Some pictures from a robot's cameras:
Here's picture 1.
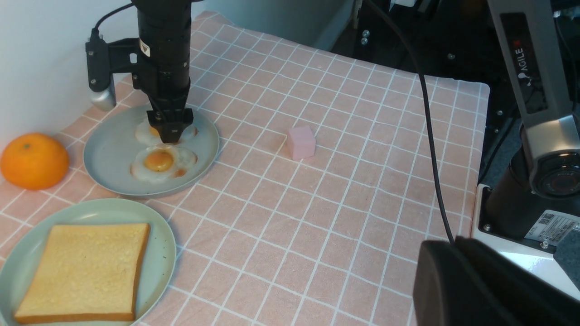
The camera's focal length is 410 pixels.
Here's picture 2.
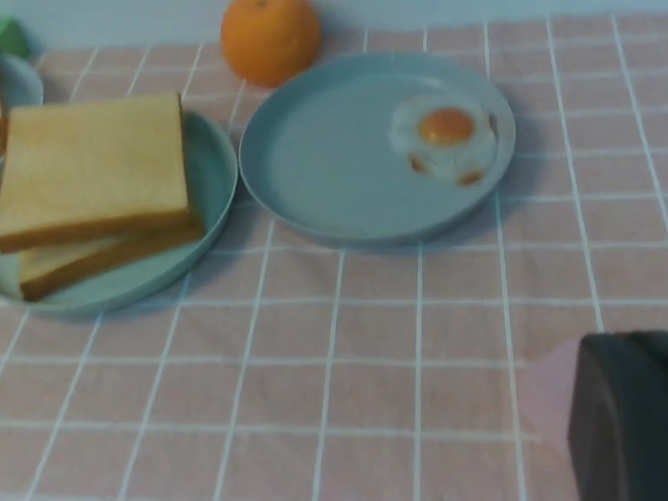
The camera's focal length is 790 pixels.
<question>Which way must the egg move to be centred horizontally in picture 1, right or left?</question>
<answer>right</answer>
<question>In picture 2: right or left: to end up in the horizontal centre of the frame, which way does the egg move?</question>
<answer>left</answer>
